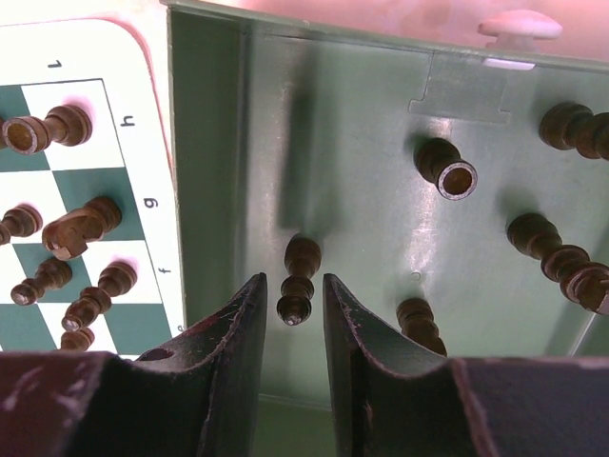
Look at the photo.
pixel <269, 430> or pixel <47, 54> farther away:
Pixel <269, 430>
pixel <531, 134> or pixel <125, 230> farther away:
Pixel <125, 230>
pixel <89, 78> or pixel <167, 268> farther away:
Pixel <167, 268>
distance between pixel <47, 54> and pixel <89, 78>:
1.9 centimeters
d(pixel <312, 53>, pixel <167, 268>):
12.2 centimeters
